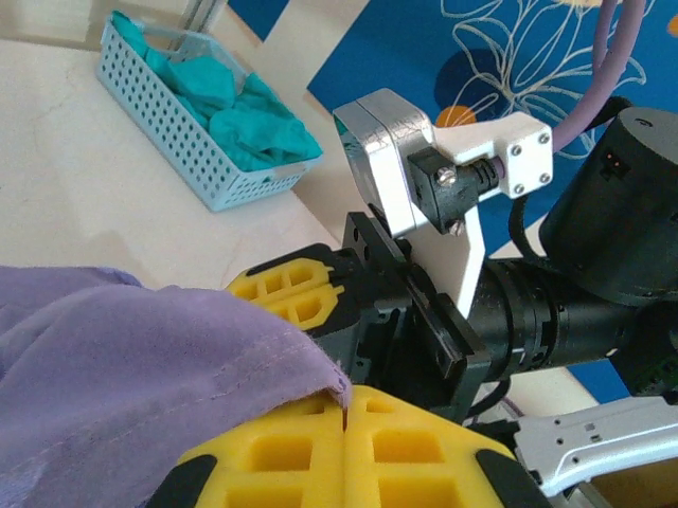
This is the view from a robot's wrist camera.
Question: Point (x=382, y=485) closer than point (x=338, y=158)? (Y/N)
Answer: Y.

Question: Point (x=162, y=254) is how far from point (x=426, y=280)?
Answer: ~381 mm.

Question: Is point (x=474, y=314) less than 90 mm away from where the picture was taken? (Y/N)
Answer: N.

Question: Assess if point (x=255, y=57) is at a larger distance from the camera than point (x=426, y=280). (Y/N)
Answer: Y.

